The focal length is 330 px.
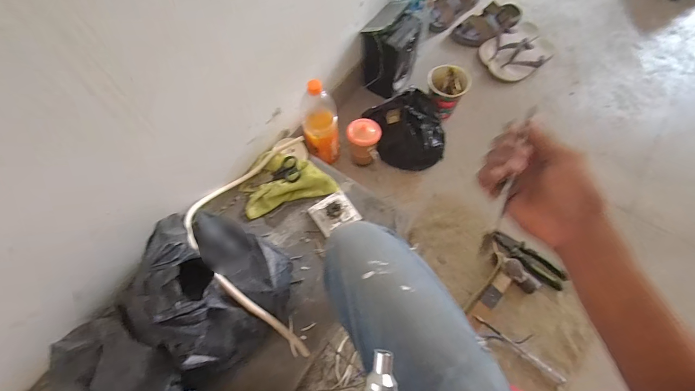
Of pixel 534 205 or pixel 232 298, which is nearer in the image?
pixel 534 205

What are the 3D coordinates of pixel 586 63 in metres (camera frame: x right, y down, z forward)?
(0.719, -0.396, 1.005)

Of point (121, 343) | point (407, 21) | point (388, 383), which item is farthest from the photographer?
point (407, 21)

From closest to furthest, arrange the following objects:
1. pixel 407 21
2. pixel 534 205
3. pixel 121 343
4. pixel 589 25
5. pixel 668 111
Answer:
pixel 534 205 → pixel 121 343 → pixel 407 21 → pixel 668 111 → pixel 589 25

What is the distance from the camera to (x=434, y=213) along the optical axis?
32.50 inches

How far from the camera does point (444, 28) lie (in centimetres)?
109.1

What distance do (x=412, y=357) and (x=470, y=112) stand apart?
2.320 ft

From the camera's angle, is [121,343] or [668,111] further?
[668,111]

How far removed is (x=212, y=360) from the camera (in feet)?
1.78

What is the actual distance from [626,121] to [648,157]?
11.5cm

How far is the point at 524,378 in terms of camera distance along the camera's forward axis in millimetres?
674

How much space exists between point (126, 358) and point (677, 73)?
153.6 cm

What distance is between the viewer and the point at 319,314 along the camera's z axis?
2.151ft

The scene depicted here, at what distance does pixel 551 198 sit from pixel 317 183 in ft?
1.70

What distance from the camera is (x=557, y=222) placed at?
0.991 feet

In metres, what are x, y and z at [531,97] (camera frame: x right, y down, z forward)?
(0.565, -0.299, 1.024)

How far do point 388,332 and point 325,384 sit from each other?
302mm

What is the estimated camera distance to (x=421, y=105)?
85.4 centimetres

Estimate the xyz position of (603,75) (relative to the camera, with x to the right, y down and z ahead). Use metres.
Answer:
(0.776, -0.363, 1.010)

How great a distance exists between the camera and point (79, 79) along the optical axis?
38.7 cm

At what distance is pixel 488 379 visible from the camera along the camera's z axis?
1.330ft

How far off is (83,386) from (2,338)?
0.992 ft
